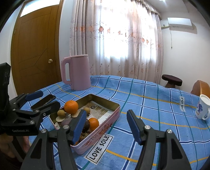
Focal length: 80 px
depth check: the pink rectangular tin @ [113, 116] beyond point [132, 106]? (yes/no)
No.

depth check: the pink kettle @ [78, 72] beyond the black phone @ [43, 101]? (yes/no)
Yes.

depth check: point [161, 70] beyond the large orange @ [71, 106]? (yes/no)
Yes.

depth check: point [151, 39] beyond point [78, 45]? (yes/no)
Yes.

depth check: point [99, 94] beyond point [135, 153]? (yes/no)
Yes.

I want to know how far point [168, 81] is from the camera. (Unit: centimetres) Just the number.
152.9

